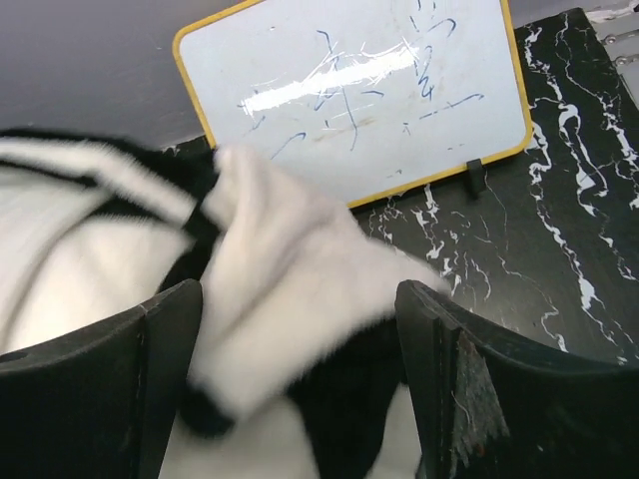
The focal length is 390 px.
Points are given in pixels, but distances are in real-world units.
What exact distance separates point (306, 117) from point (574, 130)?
27.0cm

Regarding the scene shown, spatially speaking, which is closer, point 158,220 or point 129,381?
point 129,381

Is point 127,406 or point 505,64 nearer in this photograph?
point 127,406

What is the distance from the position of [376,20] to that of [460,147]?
0.138 meters

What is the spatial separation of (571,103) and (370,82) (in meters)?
0.214

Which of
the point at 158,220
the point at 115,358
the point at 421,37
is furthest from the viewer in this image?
the point at 421,37

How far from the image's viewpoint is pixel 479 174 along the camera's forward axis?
370 mm

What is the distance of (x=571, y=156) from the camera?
385 millimetres

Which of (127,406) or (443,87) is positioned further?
(443,87)

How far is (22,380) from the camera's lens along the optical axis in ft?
0.188

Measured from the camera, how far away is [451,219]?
398 mm

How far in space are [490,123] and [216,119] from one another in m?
0.263

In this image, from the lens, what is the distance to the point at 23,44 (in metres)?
0.369

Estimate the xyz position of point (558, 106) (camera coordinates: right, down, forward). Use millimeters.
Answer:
(247, -142, 402)

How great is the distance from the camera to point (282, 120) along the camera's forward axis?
38.1 cm

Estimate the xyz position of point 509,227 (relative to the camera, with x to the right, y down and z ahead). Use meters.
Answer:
(0.185, -0.016, 0.382)

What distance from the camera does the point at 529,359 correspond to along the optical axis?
0.071 meters

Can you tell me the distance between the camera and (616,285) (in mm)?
345

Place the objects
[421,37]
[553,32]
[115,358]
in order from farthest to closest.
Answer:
[553,32], [421,37], [115,358]

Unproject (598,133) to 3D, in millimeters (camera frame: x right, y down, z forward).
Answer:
(276, -109, 385)

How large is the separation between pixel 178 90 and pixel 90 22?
10.1 cm

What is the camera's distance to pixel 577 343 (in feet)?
1.117

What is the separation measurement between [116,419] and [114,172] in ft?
0.361
